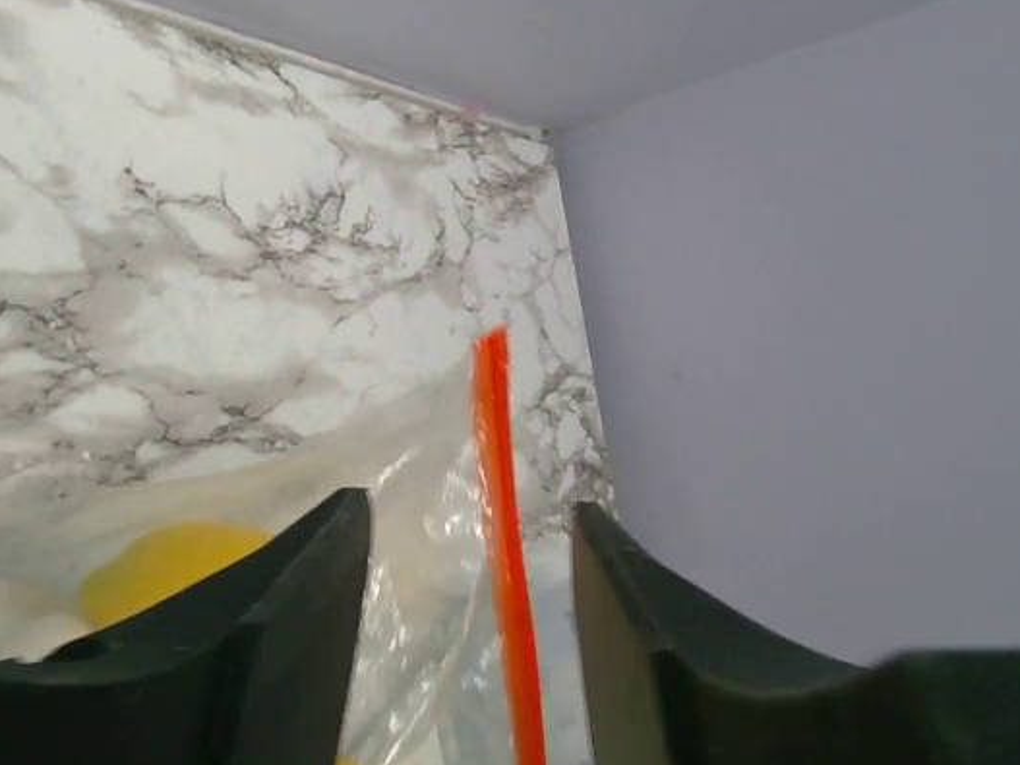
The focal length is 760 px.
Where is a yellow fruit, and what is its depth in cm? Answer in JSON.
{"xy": [124, 578], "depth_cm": 32.8}
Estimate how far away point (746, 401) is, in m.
0.71
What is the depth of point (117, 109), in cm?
35.3
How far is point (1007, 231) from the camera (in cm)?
58.4
